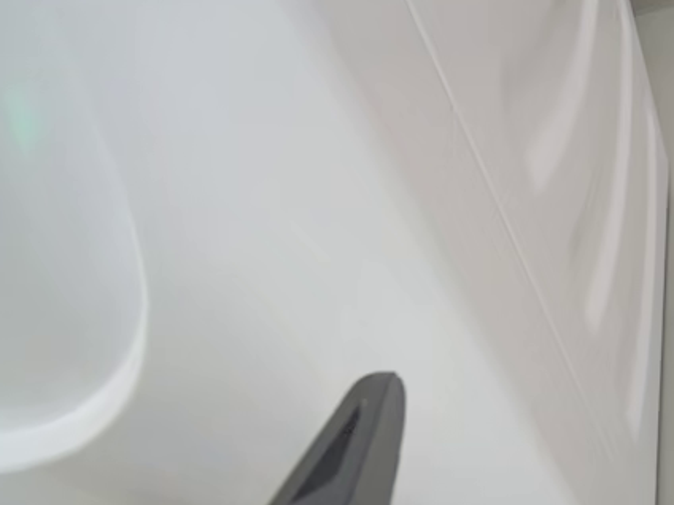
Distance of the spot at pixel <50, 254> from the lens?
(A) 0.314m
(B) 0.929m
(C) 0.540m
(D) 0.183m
A

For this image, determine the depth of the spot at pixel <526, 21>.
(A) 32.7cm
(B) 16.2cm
A

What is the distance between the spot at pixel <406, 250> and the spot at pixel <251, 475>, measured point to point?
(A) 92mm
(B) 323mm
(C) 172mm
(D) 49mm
C

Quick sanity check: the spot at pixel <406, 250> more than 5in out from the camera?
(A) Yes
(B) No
A

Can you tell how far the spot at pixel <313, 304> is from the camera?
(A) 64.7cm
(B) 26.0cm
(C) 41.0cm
B

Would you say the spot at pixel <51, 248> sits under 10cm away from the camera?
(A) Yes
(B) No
B

